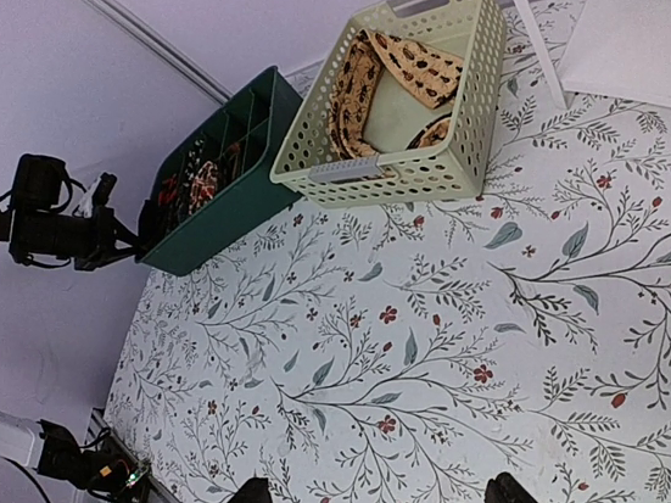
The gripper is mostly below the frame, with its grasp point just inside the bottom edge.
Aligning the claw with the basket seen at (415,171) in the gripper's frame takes 35 mm right and 29 mm up.
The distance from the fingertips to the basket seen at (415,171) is 286 mm.
